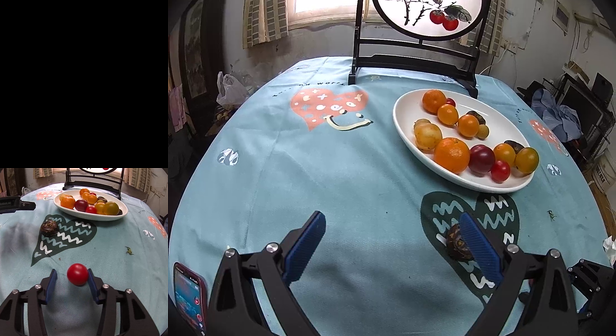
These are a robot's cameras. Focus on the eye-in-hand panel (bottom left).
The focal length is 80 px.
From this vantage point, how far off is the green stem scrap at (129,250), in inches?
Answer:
5.6 in.
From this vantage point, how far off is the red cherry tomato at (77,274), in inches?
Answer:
3.9 in.
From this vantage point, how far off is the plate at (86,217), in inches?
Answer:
6.8 in.
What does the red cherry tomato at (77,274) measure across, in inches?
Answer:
1.2 in.
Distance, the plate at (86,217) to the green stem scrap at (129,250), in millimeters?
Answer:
121 mm.
